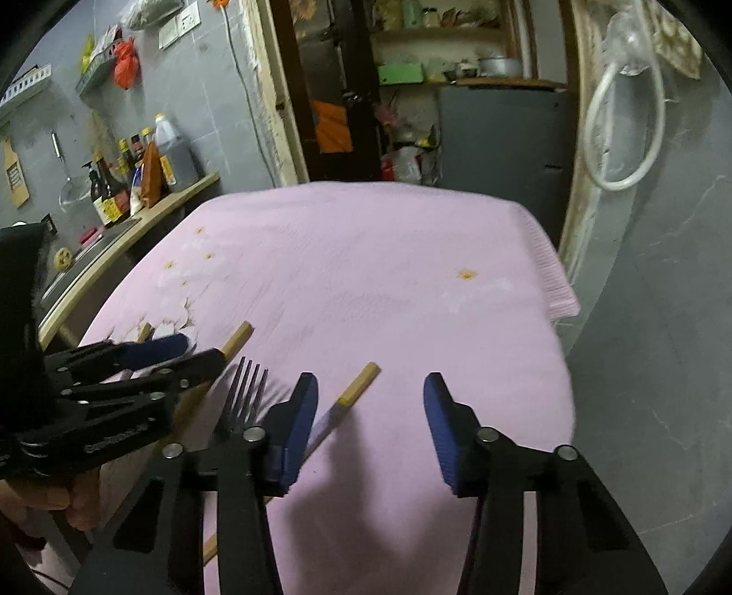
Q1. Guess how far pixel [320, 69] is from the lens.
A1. Approx. 42.0 in

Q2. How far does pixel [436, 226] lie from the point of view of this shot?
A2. Approx. 10.2 in

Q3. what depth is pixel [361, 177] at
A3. Approx. 55.3 in

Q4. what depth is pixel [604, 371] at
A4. Approx. 19.8 in

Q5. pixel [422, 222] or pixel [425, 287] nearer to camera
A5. Pixel [425, 287]

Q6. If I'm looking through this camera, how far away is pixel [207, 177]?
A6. Approx. 26.4 in

